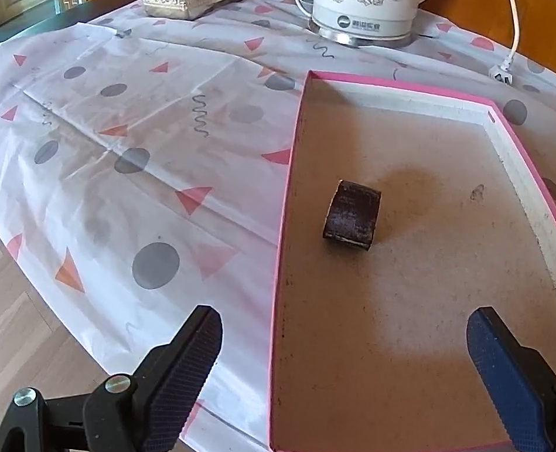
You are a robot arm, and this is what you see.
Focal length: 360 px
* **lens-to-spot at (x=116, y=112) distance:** 31.7 cm
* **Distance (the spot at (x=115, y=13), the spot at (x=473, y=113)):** 64.3 cm
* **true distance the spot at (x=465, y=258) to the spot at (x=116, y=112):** 32.9 cm
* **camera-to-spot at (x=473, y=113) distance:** 30.3 cm
